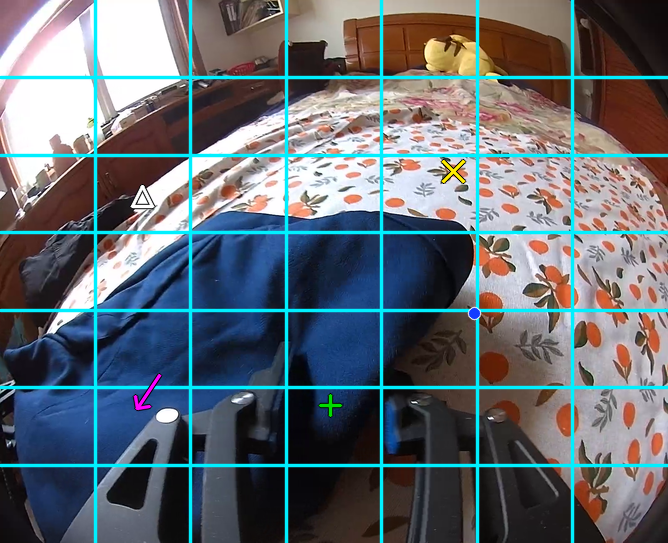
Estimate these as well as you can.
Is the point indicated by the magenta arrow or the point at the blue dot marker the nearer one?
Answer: the point indicated by the magenta arrow
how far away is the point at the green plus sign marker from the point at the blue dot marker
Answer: 11.4 cm
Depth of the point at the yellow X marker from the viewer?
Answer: 27.5 cm
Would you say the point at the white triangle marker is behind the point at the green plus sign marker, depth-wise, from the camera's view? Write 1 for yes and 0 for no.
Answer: 1
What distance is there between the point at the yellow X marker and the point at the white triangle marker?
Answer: 65.4 cm
